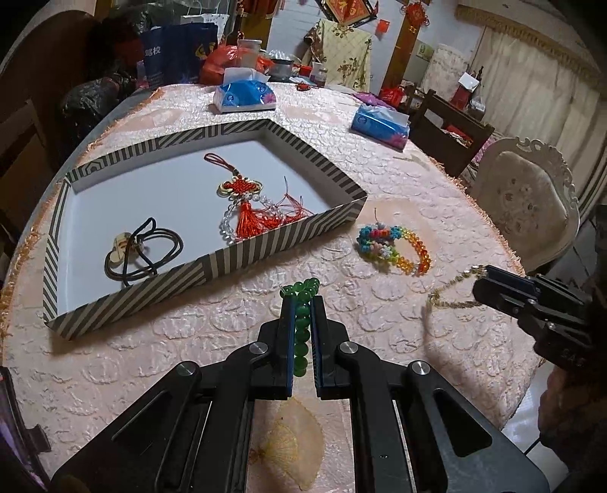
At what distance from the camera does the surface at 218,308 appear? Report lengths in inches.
Roughly 6.7 in.
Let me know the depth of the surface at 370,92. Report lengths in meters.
Roughly 2.675 m.
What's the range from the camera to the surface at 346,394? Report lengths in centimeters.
Roughly 6.8 cm.
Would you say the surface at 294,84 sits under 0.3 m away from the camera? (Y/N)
N.
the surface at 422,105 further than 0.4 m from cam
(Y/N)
Y.
